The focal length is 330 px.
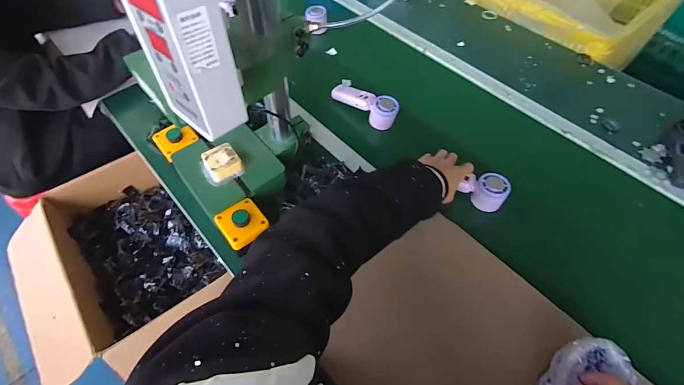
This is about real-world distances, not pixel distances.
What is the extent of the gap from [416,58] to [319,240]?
754 millimetres

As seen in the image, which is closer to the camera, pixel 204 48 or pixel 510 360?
pixel 204 48

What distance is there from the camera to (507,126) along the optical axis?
0.849m

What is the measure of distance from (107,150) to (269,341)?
102.0 centimetres

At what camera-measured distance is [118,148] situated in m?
1.004

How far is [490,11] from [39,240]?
1340mm

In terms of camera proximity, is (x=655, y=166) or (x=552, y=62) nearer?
(x=655, y=166)

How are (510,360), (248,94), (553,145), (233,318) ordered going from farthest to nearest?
(553,145)
(510,360)
(248,94)
(233,318)

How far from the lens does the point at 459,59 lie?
88.3 centimetres

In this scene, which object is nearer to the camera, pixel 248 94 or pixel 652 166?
pixel 248 94

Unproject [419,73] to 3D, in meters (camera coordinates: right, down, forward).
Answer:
(0.215, -0.331, 0.928)

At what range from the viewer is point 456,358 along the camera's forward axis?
1.656ft

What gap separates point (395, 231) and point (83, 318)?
0.656m

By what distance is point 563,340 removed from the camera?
49.6 cm

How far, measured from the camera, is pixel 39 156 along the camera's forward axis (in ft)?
2.643

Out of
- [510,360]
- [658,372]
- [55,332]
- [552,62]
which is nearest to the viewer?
[510,360]

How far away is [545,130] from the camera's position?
0.788m

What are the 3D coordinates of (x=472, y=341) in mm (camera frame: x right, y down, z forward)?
(194, 221, 511)

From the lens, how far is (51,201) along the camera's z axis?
804mm

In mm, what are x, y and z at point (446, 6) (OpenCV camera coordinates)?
(332, -591, 1059)

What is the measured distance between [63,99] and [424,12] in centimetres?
97.2

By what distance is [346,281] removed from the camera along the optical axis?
34.7 cm

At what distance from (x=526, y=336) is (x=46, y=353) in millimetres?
890
